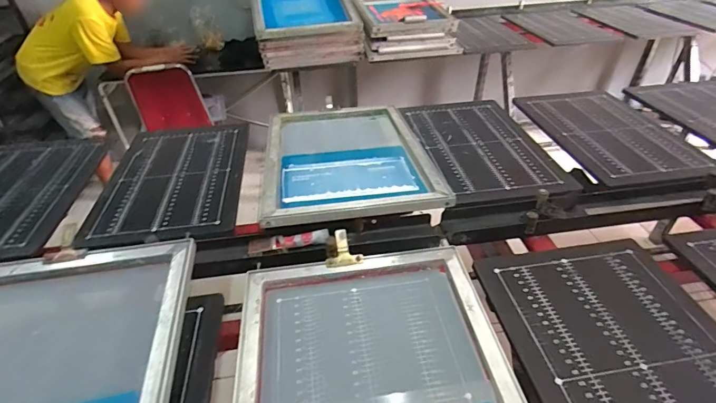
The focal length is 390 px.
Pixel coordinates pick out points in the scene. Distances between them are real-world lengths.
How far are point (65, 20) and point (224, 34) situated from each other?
0.82 m

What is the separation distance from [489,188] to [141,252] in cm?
91.4

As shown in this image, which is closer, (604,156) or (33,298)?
(33,298)

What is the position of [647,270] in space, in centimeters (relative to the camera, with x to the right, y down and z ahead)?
(64.3, 15.4, 86.0)

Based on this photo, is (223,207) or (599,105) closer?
(223,207)

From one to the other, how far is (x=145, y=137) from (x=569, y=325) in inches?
57.85

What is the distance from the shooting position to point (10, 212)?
3.683 ft

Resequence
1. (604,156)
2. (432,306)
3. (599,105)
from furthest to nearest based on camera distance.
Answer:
(599,105)
(604,156)
(432,306)

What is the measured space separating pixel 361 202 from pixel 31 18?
2397 mm

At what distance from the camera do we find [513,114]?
2559 mm

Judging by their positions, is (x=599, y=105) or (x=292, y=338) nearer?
(x=292, y=338)

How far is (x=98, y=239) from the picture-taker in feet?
3.46

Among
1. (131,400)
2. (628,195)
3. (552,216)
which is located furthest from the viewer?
(628,195)

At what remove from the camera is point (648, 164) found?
1.24 metres

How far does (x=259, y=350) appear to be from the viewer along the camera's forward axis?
2.370ft

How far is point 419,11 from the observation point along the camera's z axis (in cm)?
209.2

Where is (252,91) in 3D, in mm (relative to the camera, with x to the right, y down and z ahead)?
(-748, -778, 2742)

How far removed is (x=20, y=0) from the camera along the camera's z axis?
82.83 inches

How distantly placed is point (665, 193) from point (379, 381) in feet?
3.25

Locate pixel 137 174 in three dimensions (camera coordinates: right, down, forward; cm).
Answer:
(-70.8, -8.5, 124.3)

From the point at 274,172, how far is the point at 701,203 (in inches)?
45.43

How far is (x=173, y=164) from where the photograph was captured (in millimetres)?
1282

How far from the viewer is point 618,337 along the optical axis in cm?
74.3
